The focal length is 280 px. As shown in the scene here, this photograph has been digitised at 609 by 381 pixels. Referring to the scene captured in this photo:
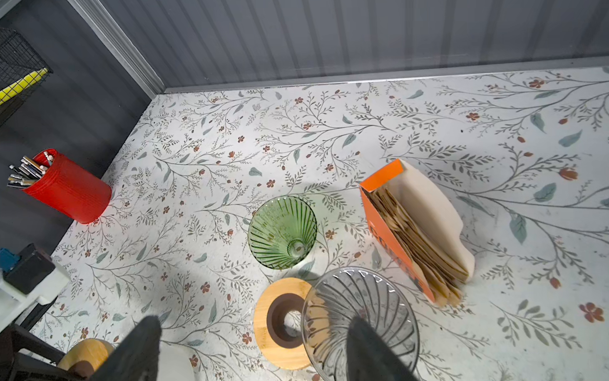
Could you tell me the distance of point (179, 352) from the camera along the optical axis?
1.279ft

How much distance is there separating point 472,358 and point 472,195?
18.1 centimetres

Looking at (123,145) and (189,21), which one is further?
(123,145)

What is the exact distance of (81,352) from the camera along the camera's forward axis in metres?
0.268

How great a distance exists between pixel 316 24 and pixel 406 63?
18.6cm

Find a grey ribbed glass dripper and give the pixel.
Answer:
[378,300]

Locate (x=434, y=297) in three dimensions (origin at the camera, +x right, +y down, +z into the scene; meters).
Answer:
(0.144, 0.114, 0.365)

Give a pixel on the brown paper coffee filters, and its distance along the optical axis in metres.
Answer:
[412, 247], 0.326 metres

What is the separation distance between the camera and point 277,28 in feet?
1.866

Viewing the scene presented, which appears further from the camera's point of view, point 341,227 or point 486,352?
point 341,227

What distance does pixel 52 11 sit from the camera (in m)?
0.541

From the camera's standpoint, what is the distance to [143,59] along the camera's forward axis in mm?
746

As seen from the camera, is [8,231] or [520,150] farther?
[8,231]

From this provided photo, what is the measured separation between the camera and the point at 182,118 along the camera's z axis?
690 millimetres

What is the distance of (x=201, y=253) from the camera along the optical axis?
0.480 meters

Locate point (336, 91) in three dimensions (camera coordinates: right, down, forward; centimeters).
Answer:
(6.0, -18.9, 57.7)

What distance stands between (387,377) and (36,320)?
2.419 feet

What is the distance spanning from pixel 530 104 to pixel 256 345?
0.499 meters

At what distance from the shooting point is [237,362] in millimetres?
384
